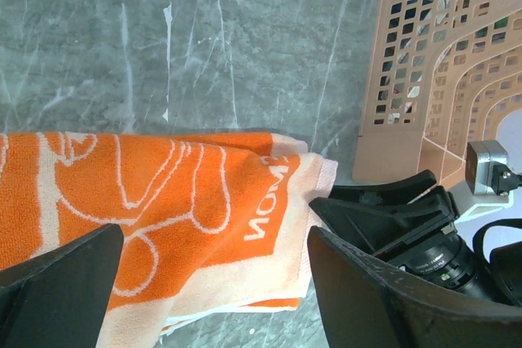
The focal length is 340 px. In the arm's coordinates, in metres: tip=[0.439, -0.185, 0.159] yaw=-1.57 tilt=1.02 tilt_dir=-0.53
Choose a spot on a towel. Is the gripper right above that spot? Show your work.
Towel: pixel (131, 197)
Spot straight below the gripper: (111, 205)
Offset right in the picture: about 0.016 m
Offset up in the picture: about 0.006 m
Picture right, in the arm's axes = (cos(yaw), sin(yaw)) = (cos(-1.57), sin(-1.57)) = (0.001, -1.000)
Picture up, in the arm's axes = (-sin(yaw), cos(yaw)) = (1.000, 0.001)
Move = offset right * picture right + offset up * picture up = 0.016 * (0.001, -1.000) + 0.006 * (1.000, 0.001) = (0.006, -0.016) m
Target = tip + move = (0.439, -0.185) + (0.006, -0.016) = (0.445, -0.201) m
Distance to move = sqrt(0.006^2 + (-0.016)^2) = 0.017 m
Lined up (within 0.02 m)? 0.017 < 0.02, so yes
